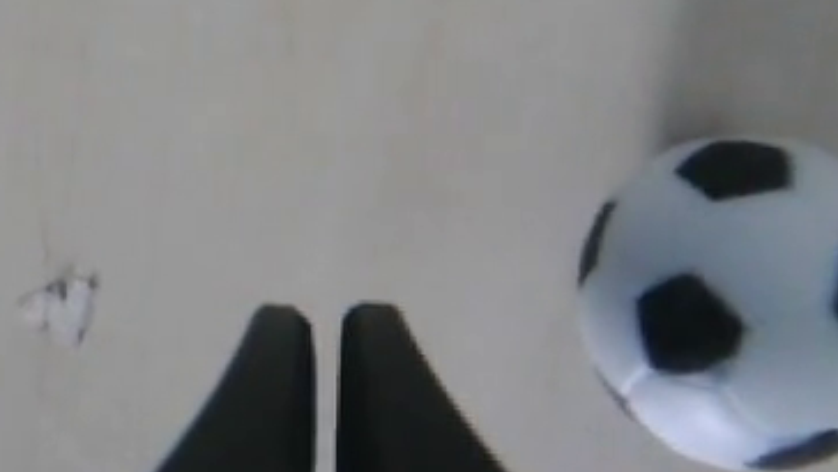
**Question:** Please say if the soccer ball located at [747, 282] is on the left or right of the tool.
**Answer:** Right.

